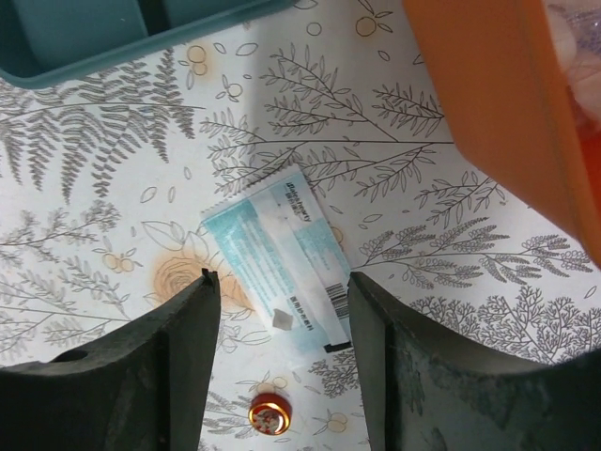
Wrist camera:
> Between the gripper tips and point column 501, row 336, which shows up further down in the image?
In the image, point column 501, row 336 appears further down.
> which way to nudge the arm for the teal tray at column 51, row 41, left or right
For the teal tray at column 51, row 41, it's left.
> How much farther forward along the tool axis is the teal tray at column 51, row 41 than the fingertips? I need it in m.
The teal tray at column 51, row 41: 0.117m.
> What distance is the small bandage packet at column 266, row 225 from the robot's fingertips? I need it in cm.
Close to 6.4cm.
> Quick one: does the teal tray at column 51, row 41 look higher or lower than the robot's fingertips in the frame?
In the frame, the teal tray at column 51, row 41 appears higher than the robot's fingertips.
